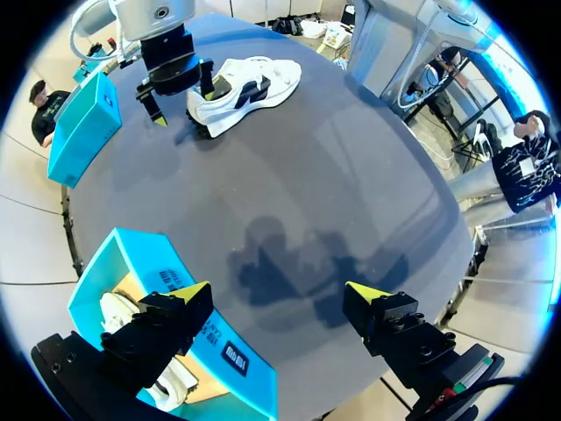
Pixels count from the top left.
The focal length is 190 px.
What's the range from the camera to the point at <415, 93>? Roughly is fine. About 112 cm
What's the camera depth reading for the point at <282, 68>? Roughly is fine. About 33 cm
What's the depth to the point at <173, 240>? Roughly is fine. About 32 cm
Need depth of the point at <123, 190> from the camera. Roughly is fine. About 34 cm
The point at <248, 129>: less than 60 cm from camera? Yes
Kindly provide the distance between the point at <267, 223> and the point at <282, 68>. Roughly is fine. About 35 cm
How much distance separates the camera from the point at <167, 129>? Roughly is fine. About 36 cm
So how far away from us is the point at <267, 223> in this picture? Roughly is fine. About 33 cm
